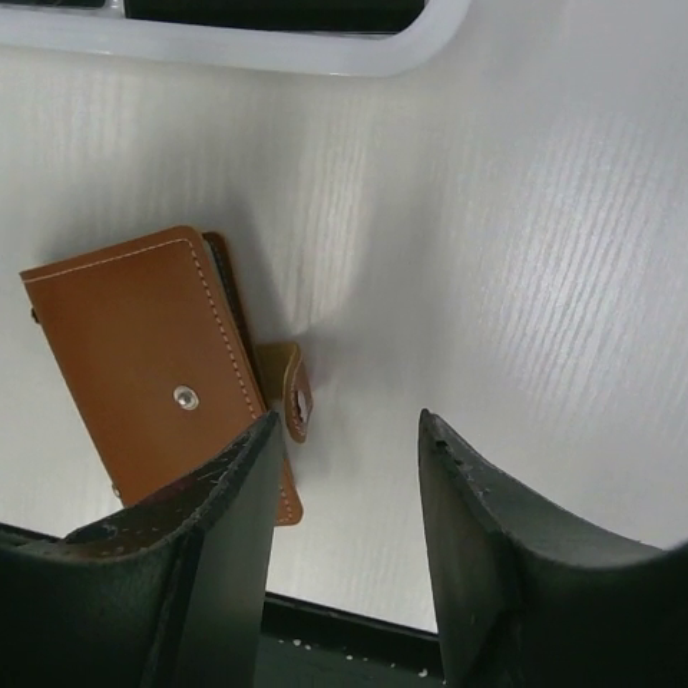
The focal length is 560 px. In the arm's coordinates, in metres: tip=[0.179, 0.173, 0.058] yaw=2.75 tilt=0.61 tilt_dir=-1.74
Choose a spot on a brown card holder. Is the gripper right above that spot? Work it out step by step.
Brown card holder: at (142, 318)
Where the gripper would land: (373, 368)
Offset right in the image ≈ -0.070 m
Offset up in the image ≈ 0.020 m
Image right, in the arm's axes = (cos(yaw), sin(yaw)) = (cos(2.75), sin(2.75)) = (-0.924, 0.382)
Image up, in the arm's axes = (-sin(yaw), cos(yaw)) = (-0.382, -0.924)
Move = offset right × image right + offset up × image up = -0.070 × (-0.924, 0.382) + 0.020 × (-0.382, -0.924) = (0.057, -0.045) m
Target = tip + move = (0.179, 0.173) + (0.057, -0.045) = (0.236, 0.128) m
Length of the move = √(0.057² + (-0.045)²) = 0.073 m
Lined up (within 0.02 m)? 0.073 ≥ 0.02, so no
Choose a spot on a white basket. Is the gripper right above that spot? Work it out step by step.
White basket: at (103, 32)
Where the gripper would land: (373, 368)
Offset right in the image ≈ -0.061 m
Offset up in the image ≈ 0.096 m
Image right, in the arm's axes = (cos(yaw), sin(yaw)) = (cos(2.75), sin(2.75)) = (-0.924, 0.382)
Image up, in the arm's axes = (-sin(yaw), cos(yaw)) = (-0.382, -0.924)
Move = offset right × image right + offset up × image up = -0.061 × (-0.924, 0.382) + 0.096 × (-0.382, -0.924) = (0.020, -0.112) m
Target = tip + move = (0.179, 0.173) + (0.020, -0.112) = (0.199, 0.061) m
Length of the move = √(0.020² + (-0.112)²) = 0.114 m
Lined up (within 0.02 m)? 0.114 ≥ 0.02, so no
